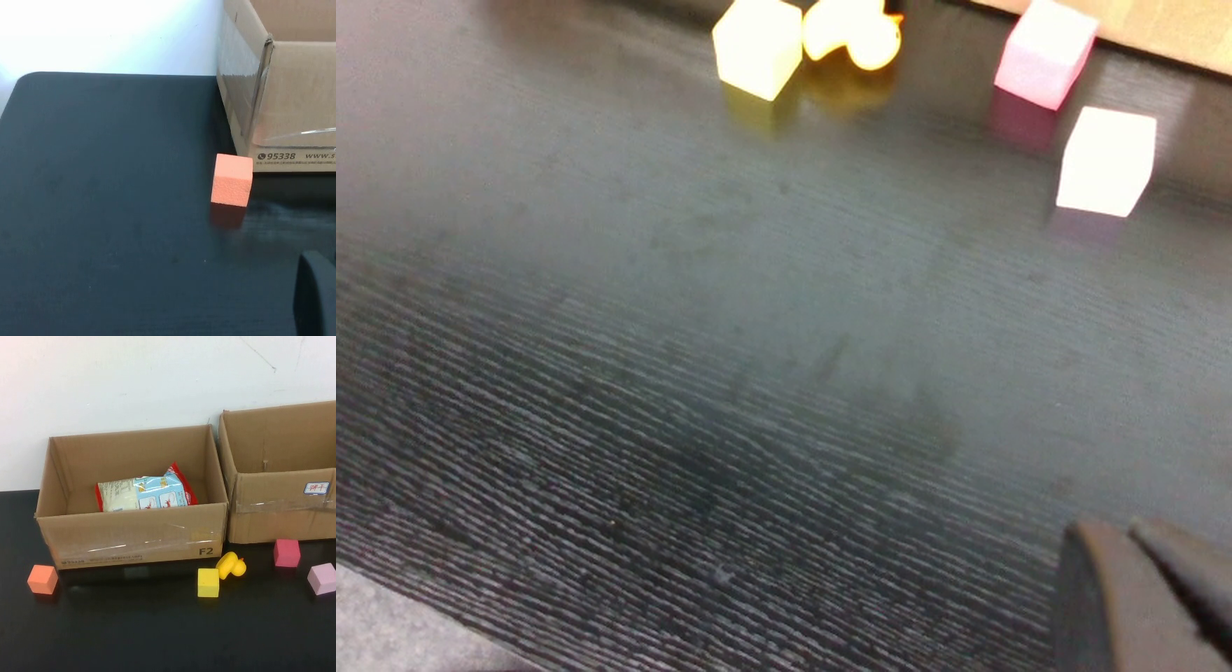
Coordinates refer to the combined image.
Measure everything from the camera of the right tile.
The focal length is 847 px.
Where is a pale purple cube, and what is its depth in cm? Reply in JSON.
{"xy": [1105, 160], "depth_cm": 42.7}
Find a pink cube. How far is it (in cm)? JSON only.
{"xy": [1046, 52], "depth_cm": 46.3}
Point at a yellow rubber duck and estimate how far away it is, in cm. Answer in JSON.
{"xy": [853, 28], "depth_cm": 48.9}
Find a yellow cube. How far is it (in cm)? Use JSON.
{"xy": [758, 46], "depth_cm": 47.0}
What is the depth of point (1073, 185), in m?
0.44
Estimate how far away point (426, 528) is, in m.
0.39
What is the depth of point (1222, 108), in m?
0.49
